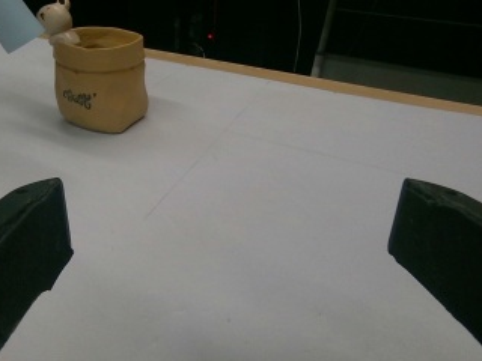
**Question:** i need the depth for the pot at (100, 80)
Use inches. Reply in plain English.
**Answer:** The camera is separated from the pot at (100, 80) by 10.6 in.

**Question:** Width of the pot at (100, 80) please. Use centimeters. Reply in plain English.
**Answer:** For the pot at (100, 80), the width is 7.8 cm.

